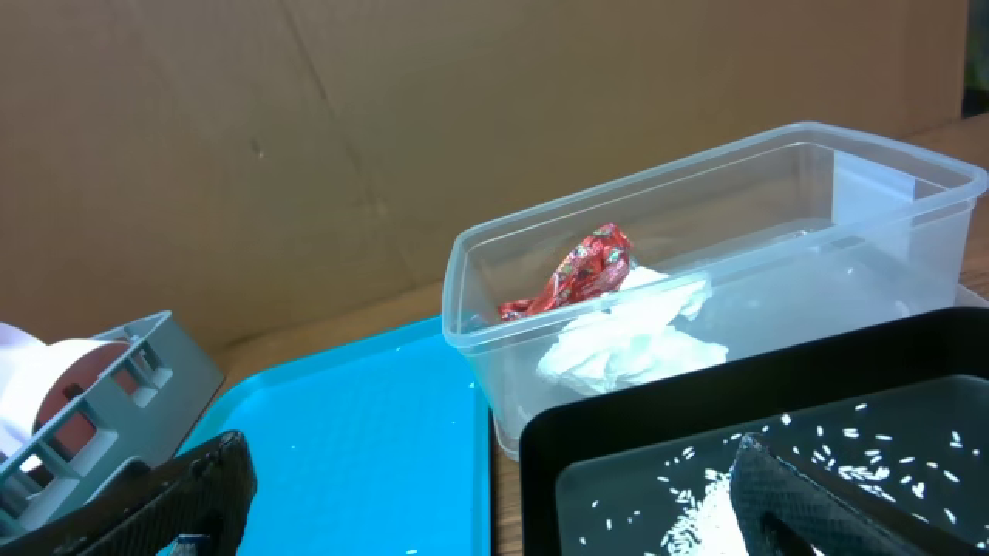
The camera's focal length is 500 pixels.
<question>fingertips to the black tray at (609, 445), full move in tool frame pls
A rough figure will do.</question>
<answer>0.07 metres right / 0.15 metres down / 0.17 metres forward</answer>
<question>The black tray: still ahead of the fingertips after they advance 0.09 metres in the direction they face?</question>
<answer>yes</answer>
